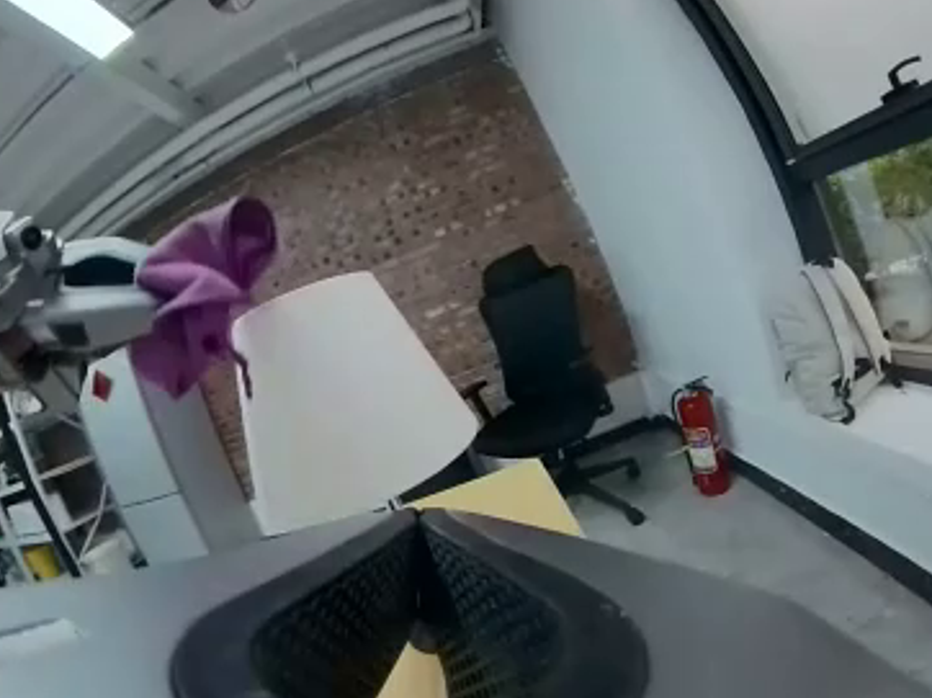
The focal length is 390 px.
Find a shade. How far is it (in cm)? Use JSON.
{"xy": [354, 413], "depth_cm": 27.2}
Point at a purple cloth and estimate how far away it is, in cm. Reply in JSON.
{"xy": [204, 269], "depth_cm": 20.8}
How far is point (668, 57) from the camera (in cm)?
95.7
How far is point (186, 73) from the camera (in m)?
1.830
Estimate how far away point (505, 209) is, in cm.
212.1
